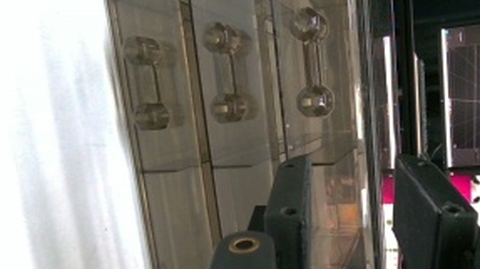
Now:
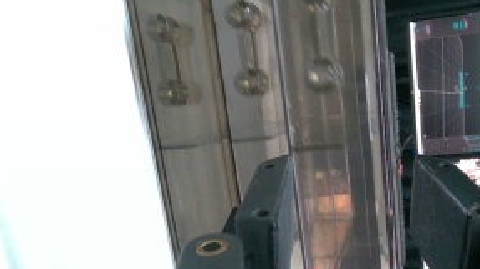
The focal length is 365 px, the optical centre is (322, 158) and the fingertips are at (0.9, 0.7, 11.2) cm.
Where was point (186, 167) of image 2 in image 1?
[168, 192]
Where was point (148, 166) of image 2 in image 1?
[128, 189]
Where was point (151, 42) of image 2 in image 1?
[130, 64]
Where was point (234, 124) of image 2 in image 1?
[214, 150]
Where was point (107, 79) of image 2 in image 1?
[84, 103]
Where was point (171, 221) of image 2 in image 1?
[152, 245]
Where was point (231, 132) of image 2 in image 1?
[211, 158]
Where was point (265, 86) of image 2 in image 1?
[244, 111]
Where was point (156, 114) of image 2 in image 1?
[138, 137]
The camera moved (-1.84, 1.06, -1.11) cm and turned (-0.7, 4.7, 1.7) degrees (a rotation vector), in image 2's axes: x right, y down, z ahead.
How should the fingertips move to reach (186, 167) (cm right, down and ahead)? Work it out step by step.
In image 1: (168, 192)
Lens distortion: small
Corrected for the turn = (168, 192) rotated by (0.7, -4.7, -1.7) degrees = (133, 194)
Disparity in x = 133 - 186 = -53 px
Pixels from centre = 133 - 322 = -189 px
Depth = (focal length * move right - pixels from centre * move ahead) / disparity = (365 * (-1.84) - (-189) * (-1.11)) / (-53) = (-671.6 - 209.79) / (-53) = -881.39 / (-53) = 16.6 cm
Right of the camera = (x - centre x) * depth / focal length = (186 - 322) * 16.6 / 365 = -6.2 cm
Down from the camera = (y - centre y) * depth / focal length = (167 - 158) * 16.6 / 365 = 0.4 cm
From the fingertips = (right, down, depth) - fingertips = (-6.2, 0.4, 16.6) - (0.9, 0.7, 11.2) = (-7.1, -0.3, 5.4) cm
Would closing now pinch that exact spot? no
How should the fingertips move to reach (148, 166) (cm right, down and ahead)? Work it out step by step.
In image 1: (128, 189)
Lens distortion: small
Corrected for the turn = (128, 189) rotated by (0.7, -4.7, -1.7) degrees = (89, 192)
Disparity in x = 89 - 148 = -59 px
Pixels from centre = 89 - 322 = -233 px
Depth = (focal length * move right - pixels from centre * move ahead) / disparity = (365 * (-1.84) - (-233) * (-1.11)) / (-59) = (-671.6 - 258.63) / (-59) = -930.23 / (-59) = 15.8 cm
Right of the camera = (x - centre x) * depth / focal length = (148 - 322) * 15.8 / 365 = -7.5 cm
Down from the camera = (y - centre y) * depth / focal length = (166 - 158) * 15.8 / 365 = 0.3 cm
From the fingertips = (right, down, depth) - fingertips = (-7.5, 0.3, 15.8) - (0.9, 0.7, 11.2) = (-8.4, -0.4, 4.6) cm
Would closing now pinch that exact spot? no
